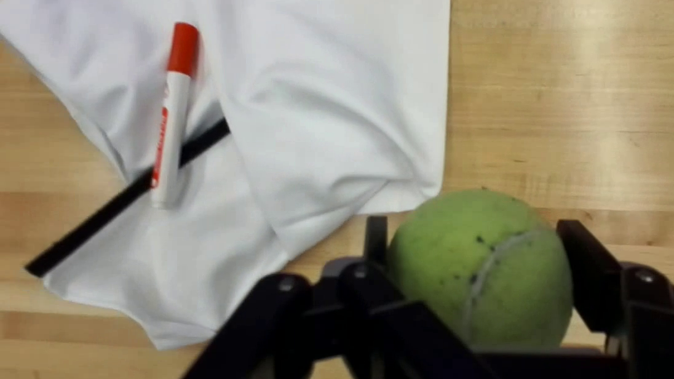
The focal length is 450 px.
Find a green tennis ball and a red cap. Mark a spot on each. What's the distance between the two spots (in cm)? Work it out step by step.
Green tennis ball: at (485, 270), depth ≈ 13.4 cm
Red cap: at (183, 50), depth ≈ 33.3 cm
Difference in the image plane ≈ 22.4 cm
Depth difference = 33.3 - 13.4 = 19.9 cm
Total distance = √(difference in the image plane² + depth difference²) = √(22.4² + 19.9²) = 30.0 cm
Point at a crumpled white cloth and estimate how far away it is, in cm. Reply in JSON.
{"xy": [326, 109], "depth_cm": 31.9}
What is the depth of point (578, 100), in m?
0.330
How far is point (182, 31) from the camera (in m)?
0.333
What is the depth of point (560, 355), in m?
0.094
